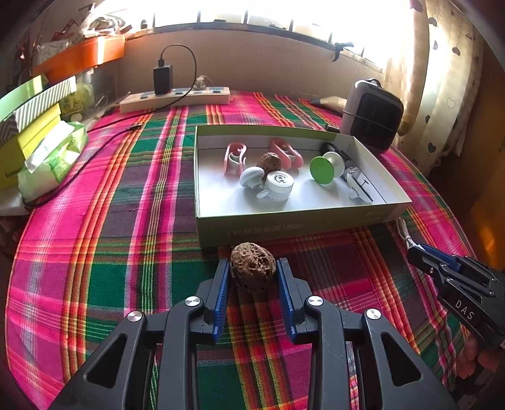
> Is the walnut located at (x=253, y=265) too wide for the jaws at an opening of 0.62 inches?
yes
> The walnut located at (x=253, y=265) is the destination. Which way should the plaid cloth located at (x=114, y=247) be pushed: left or right?
right
